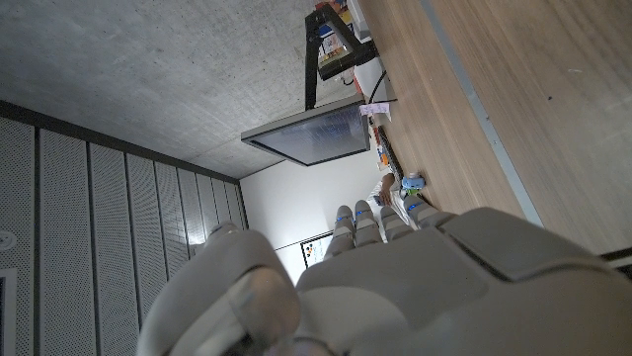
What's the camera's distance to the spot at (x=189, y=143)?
70.4 inches
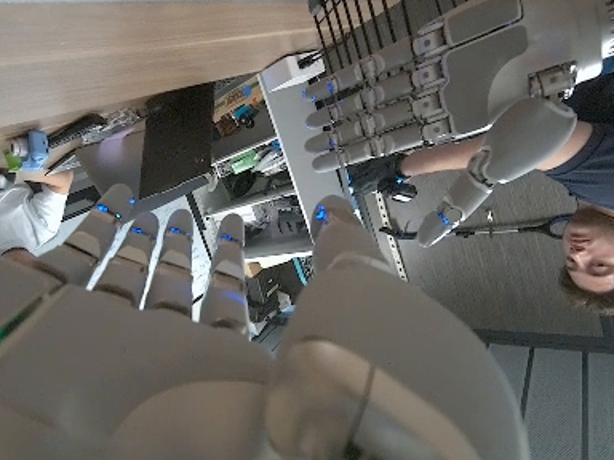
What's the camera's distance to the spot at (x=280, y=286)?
100.2 inches
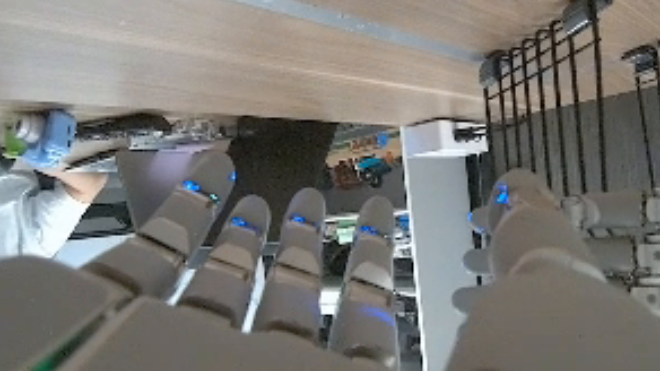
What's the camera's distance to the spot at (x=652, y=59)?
18.0 inches
